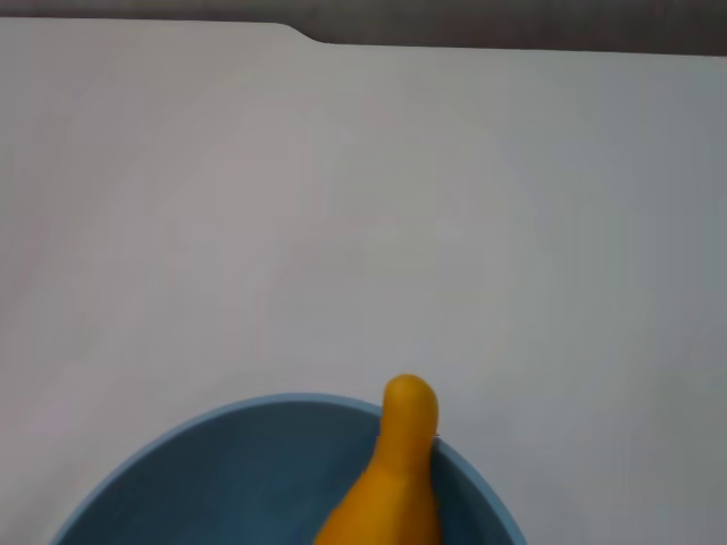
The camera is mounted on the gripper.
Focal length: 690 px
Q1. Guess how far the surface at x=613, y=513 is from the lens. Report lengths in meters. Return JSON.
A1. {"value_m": 0.250}

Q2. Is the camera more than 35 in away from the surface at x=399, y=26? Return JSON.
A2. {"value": false}

